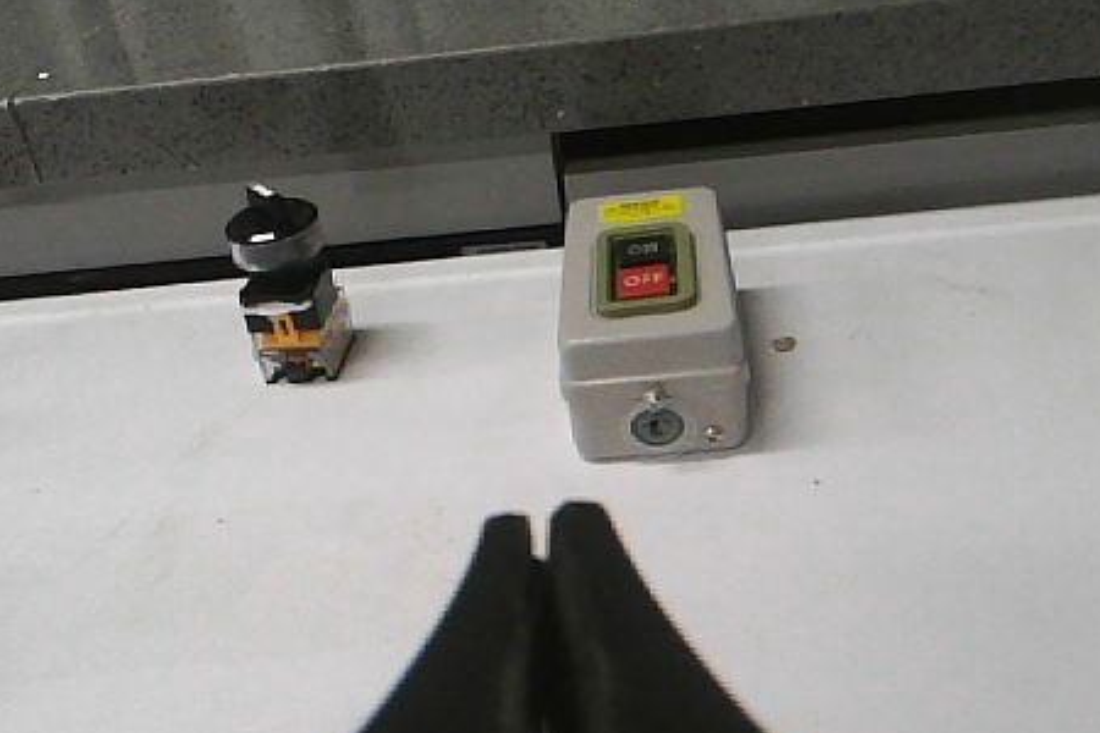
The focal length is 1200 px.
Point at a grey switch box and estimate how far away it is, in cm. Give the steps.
Position in the image: (651, 343)
Opposite edges: (558, 334), (735, 316)
Apparent size = √((735 − 558)² + (334 − 316)²) = 178 px
Actual size ≈ 5.6 cm
Distance from the camera = focal length × actual size ÷ apparent size = 1200 × 5.6 ÷ 178 = 37.8 cm
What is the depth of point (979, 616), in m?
0.320
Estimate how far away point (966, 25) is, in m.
0.459
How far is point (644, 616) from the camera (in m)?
0.090
